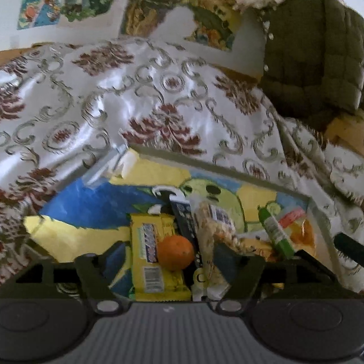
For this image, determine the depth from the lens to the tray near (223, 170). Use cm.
approximately 34.9 cm
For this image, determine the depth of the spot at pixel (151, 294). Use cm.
approximately 16.6 cm
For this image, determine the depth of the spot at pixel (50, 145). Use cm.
approximately 29.5 cm
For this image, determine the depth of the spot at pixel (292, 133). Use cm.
approximately 54.4 cm
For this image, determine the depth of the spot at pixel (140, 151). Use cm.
approximately 35.4 cm
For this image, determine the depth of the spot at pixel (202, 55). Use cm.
approximately 87.1 cm
